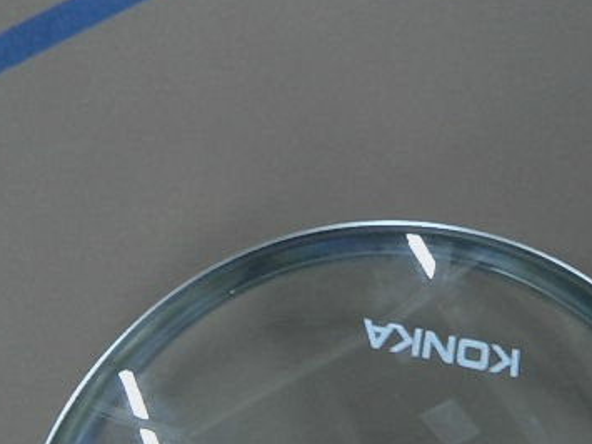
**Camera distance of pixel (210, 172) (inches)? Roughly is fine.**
8 inches

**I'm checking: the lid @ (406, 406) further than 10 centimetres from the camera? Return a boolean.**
true

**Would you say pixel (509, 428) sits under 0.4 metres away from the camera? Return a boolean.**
true

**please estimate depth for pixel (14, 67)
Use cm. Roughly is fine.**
22 centimetres

